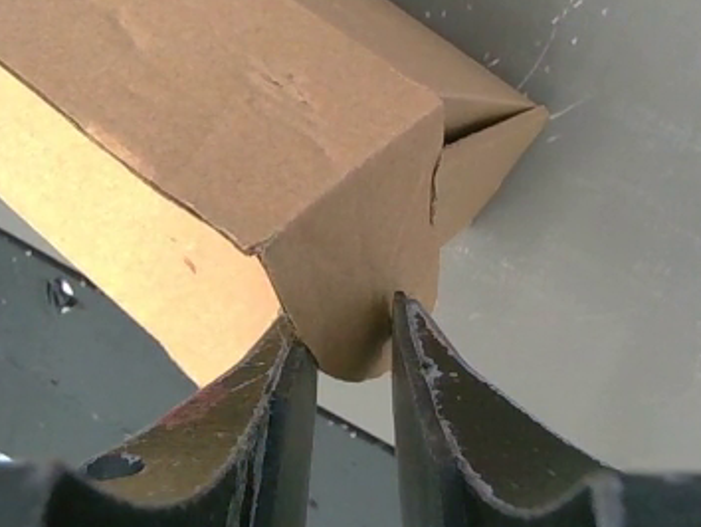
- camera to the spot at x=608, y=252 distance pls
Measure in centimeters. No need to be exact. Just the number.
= 32
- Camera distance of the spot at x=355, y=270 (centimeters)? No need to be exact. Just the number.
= 15
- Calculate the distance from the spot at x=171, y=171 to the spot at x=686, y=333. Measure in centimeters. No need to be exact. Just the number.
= 25
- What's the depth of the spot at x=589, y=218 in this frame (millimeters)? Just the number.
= 316
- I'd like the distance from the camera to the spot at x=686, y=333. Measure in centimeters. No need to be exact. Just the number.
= 31
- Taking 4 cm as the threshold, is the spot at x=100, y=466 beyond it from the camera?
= yep
